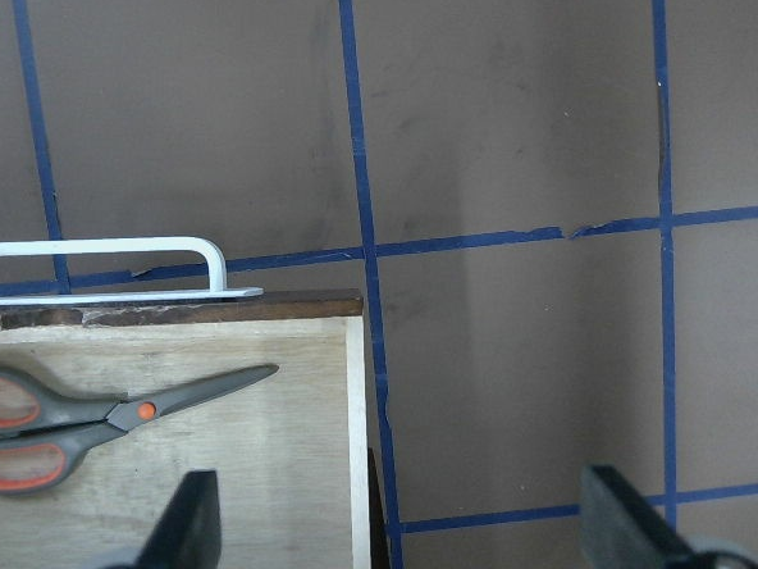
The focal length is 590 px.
Q1. gripper-frame offset to the white handle seen at (173, 242) (cm)?
A1. left: 11, then up: 5, then forward: 17

Q2. Need to know: does aligning with the scissors seen at (48, 431) require a leftward move of the jaws? True or false?
A2. true

Q3. How far must you still advance to be level with the scissors seen at (48, 431) (cm)? Just the number.
A3. 18

